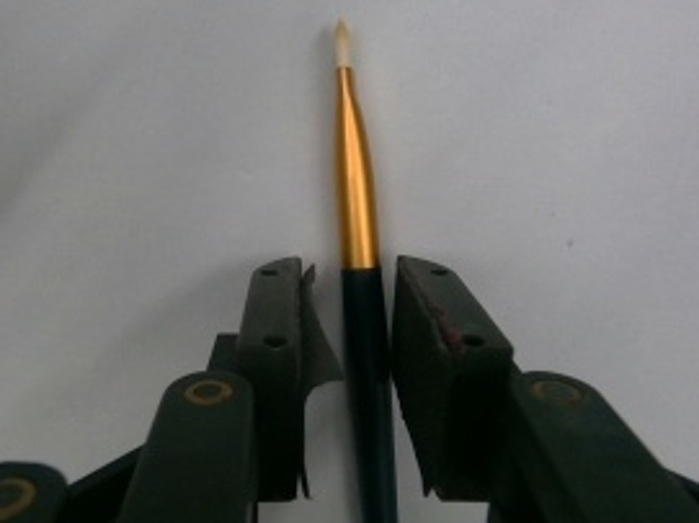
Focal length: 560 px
Identify whichever of the point at <321, 325> and the point at <620, 483> lies farther from the camera. Answer in a sentence.
=> Between the point at <620, 483> and the point at <321, 325>, the one that lies farther from the camera is the point at <321, 325>.
Can you measure the paintbrush at <357, 202> to the point at <563, 158> (metres)? Roughly is fine. Answer in a sentence.
=> Taking depth into account, the paintbrush at <357, 202> and the point at <563, 158> are 0.04m apart.
Measure the straight-line distance from the point at <63, 52> to the point at <383, 403>. In metres, please. Roughly is fine. Answer in a sentence.
=> The point at <63, 52> and the point at <383, 403> sit about 0.09m from each other.
What's the z-distance of the paintbrush at <357, 202> from the camera (metres)? Roughly is fine. Answer in a sentence.
=> The estimated depth of the paintbrush at <357, 202> from the camera is 0.10m.
